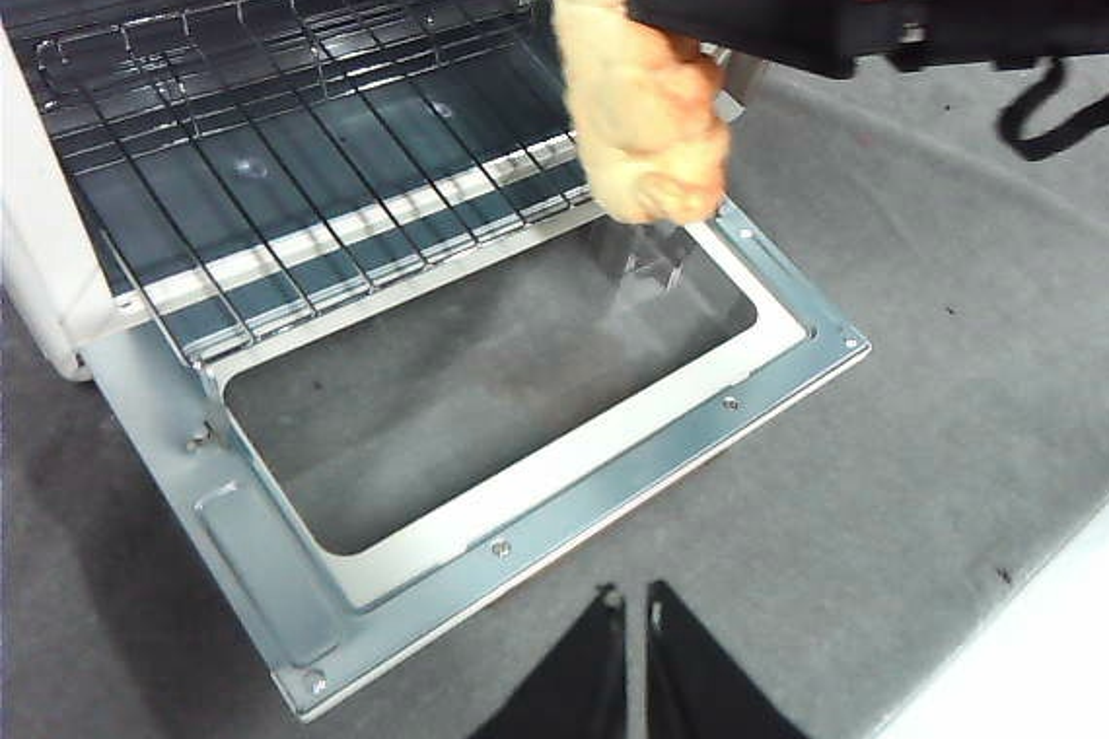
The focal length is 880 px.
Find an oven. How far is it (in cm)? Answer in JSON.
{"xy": [456, 343], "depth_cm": 41.6}
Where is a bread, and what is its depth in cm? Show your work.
Location: (643, 84)
Edges: (566, 88), (714, 65)
Size in the image = sqrt((714 - 566)**2 + (88 - 65)**2) = 150 px
True size ~ 4.8 cm
Distance from the camera = focal length * true size / size in the image = 880 * 4.8 / 150 = 28.2 cm
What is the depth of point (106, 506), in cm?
33.9
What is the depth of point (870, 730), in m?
0.368
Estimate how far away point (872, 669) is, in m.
0.382
